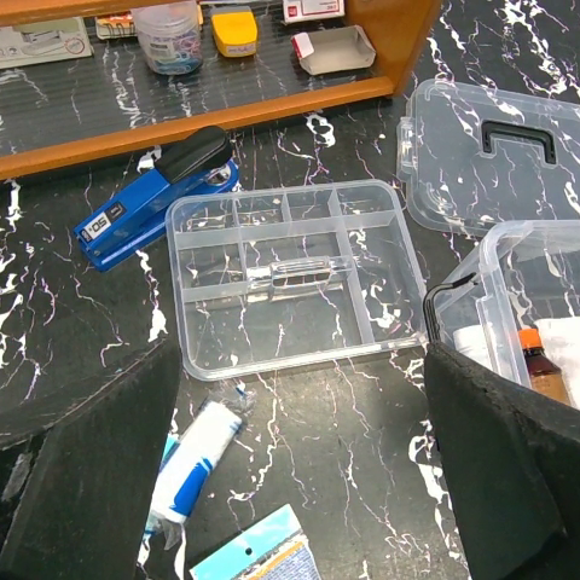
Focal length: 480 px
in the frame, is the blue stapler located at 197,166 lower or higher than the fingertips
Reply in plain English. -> The blue stapler located at 197,166 is higher in the frame.
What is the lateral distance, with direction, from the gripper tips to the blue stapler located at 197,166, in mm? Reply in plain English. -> 87 mm left, approximately.
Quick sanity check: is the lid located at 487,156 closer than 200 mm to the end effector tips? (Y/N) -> N
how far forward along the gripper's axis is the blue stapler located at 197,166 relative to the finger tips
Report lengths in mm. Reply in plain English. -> About 240 mm, forward only.
